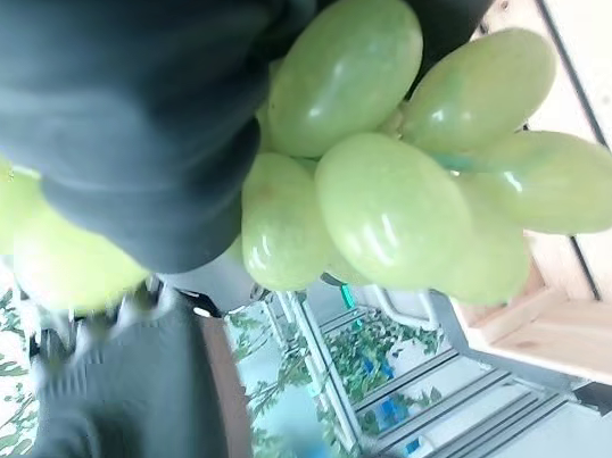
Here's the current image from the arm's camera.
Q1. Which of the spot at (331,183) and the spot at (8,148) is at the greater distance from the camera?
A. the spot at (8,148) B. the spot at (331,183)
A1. B. the spot at (331,183)

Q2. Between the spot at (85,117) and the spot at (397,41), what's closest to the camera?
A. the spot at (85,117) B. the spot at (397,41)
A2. A. the spot at (85,117)

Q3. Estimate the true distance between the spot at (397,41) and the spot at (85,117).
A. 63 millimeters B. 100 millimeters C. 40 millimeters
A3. A. 63 millimeters

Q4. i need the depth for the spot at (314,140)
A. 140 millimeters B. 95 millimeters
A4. B. 95 millimeters

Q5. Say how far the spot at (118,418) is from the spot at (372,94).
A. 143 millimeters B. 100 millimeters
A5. A. 143 millimeters

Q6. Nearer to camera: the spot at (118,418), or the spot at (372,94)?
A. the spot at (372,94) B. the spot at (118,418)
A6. A. the spot at (372,94)

